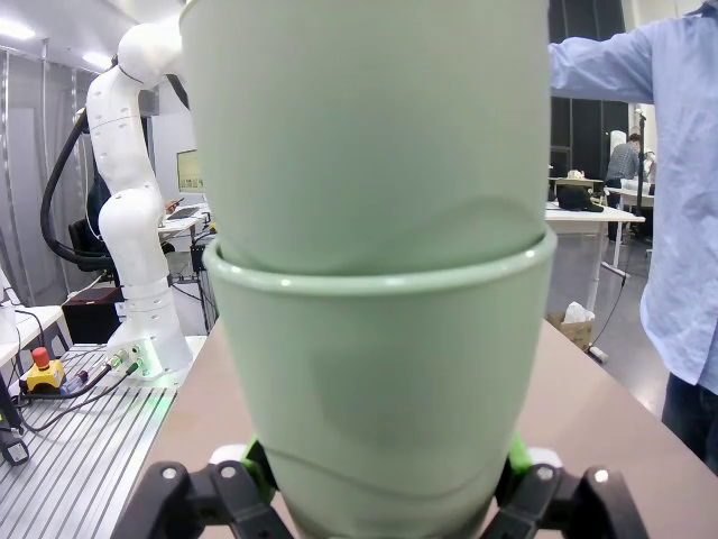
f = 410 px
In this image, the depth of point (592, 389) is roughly 46 centimetres.
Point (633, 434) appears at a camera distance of 36 centimetres.
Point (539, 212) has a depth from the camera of 7 centimetres.
